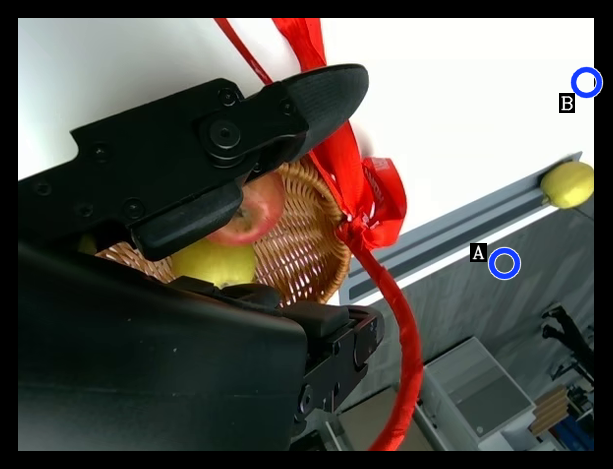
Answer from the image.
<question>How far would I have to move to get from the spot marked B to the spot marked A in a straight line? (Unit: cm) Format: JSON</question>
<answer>{"answer_cm": 160.1}</answer>
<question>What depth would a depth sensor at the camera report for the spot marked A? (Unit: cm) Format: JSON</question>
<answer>{"answer_cm": 186.8}</answer>
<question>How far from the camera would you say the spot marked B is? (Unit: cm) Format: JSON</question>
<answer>{"answer_cm": 43.5}</answer>
